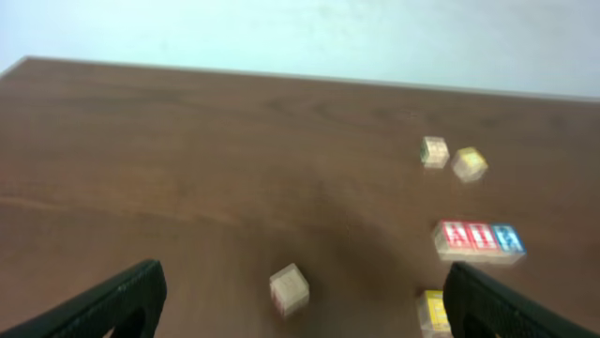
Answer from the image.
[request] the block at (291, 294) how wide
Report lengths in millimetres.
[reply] 39 millimetres
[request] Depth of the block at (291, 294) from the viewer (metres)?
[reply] 0.307 metres
